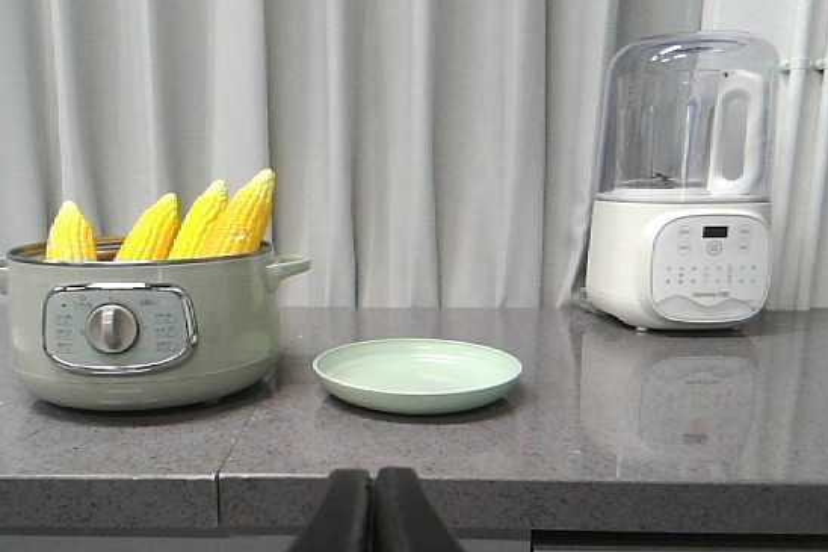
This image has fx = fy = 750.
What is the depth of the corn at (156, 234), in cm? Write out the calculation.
Physical span: about 4.3 cm
Endpoints: (137, 222), (172, 244)
Span in pixels = sqrt((172 - 137)^2 + (244 - 222)^2) = 41 px
Depth = focal length * physical span / span in pixels = 750 * 4.3 / 41 = 78.7 cm
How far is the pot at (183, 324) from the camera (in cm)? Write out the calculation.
Physical span: about 23.2 cm
Endpoints: (11, 324), (278, 324)
Span in pixels = 278 - 11 = 267 px
Depth = focal length * physical span / span in pixels = 750 * 23.2 / 267 = 65.2 cm
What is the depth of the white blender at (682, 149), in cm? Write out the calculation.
Physical span: about 36.8 cm
Endpoints: (676, 328), (686, 33)
Span in pixels = sqrt((686 - 676)^2 + (328 - 33)^2) = 295 px
Depth = focal length * physical span / span in pixels = 750 * 36.8 / 295 = 93.6 cm
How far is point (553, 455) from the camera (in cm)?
57.5
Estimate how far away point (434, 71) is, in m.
1.082
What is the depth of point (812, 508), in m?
0.537
